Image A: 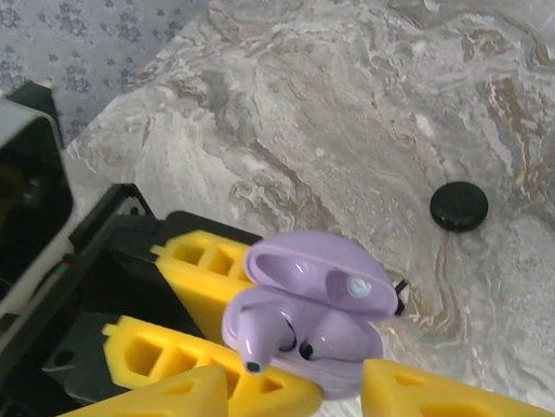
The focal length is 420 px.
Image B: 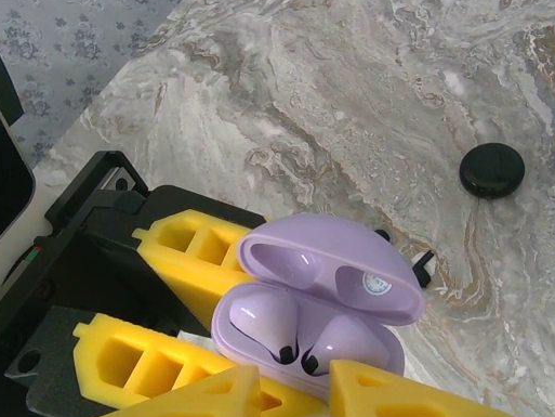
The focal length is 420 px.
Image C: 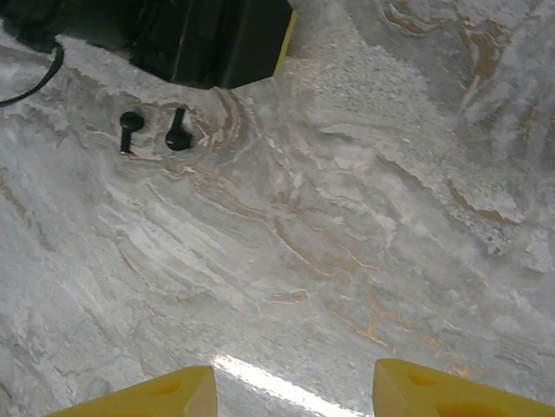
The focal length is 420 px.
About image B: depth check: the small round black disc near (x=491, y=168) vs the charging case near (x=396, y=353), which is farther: small round black disc
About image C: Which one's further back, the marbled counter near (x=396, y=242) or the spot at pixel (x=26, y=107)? spot at pixel (x=26, y=107)
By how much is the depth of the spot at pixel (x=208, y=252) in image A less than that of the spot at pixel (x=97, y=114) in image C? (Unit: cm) 20.1
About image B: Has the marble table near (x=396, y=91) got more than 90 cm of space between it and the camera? no
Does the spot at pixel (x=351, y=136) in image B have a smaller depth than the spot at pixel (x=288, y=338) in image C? no
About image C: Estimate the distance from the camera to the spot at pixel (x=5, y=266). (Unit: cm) 38.8
